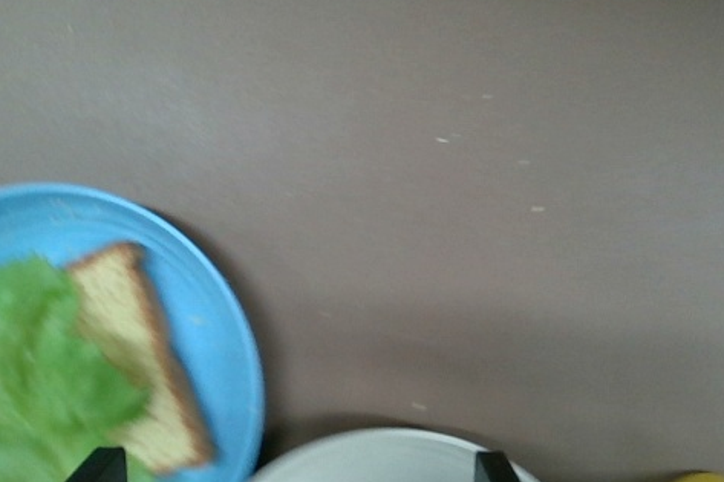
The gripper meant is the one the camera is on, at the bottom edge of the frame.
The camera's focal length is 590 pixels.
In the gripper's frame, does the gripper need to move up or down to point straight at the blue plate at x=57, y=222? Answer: up
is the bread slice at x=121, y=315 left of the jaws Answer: yep
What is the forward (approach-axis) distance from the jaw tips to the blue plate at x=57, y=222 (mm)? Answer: 133
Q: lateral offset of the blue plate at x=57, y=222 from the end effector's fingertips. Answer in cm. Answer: 12.9 left
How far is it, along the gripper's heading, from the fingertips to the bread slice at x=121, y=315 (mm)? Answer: 116
